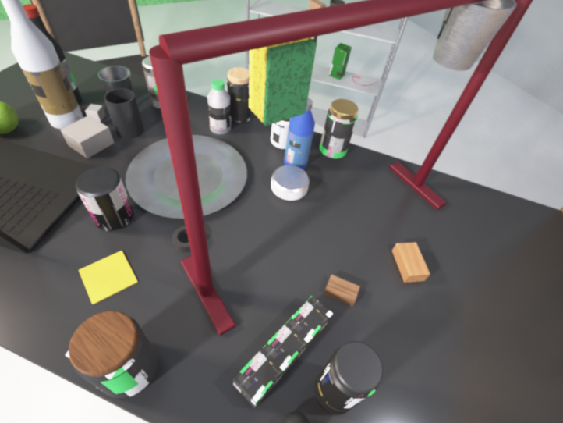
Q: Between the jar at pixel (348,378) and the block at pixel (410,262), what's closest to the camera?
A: It looks like the jar is nearer.
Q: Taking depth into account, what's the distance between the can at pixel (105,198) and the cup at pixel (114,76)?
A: roughly 19.2 in
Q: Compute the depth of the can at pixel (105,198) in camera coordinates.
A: It's 23.6 in away.
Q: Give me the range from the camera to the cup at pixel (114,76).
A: Estimated at 36.0 in.
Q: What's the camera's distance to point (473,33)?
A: Somewhere near 18.1 in.
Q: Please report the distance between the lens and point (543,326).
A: I'd estimate 24.7 in.
